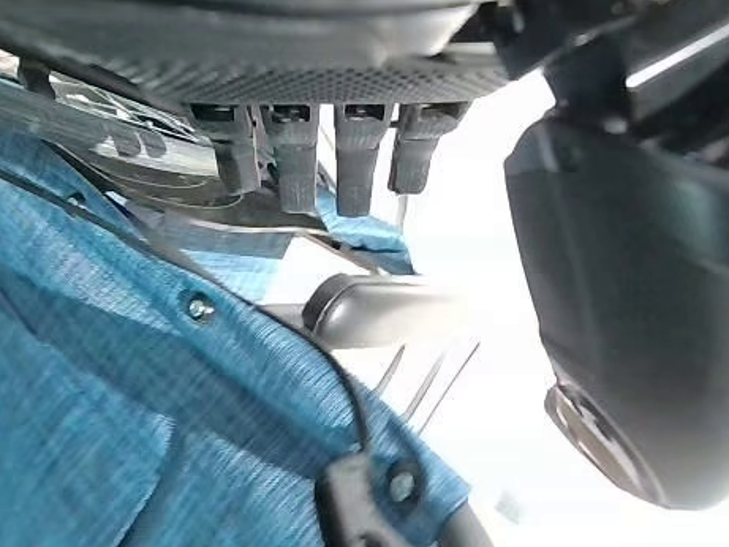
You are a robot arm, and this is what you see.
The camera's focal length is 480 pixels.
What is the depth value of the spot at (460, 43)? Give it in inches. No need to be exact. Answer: 3 inches
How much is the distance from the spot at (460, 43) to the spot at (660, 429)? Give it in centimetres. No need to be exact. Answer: 6 centimetres
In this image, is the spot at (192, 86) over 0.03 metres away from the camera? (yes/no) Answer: yes
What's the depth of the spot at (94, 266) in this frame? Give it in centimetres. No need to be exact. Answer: 21 centimetres
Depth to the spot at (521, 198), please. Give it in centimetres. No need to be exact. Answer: 7 centimetres
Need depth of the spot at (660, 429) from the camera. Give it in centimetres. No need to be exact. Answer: 7 centimetres
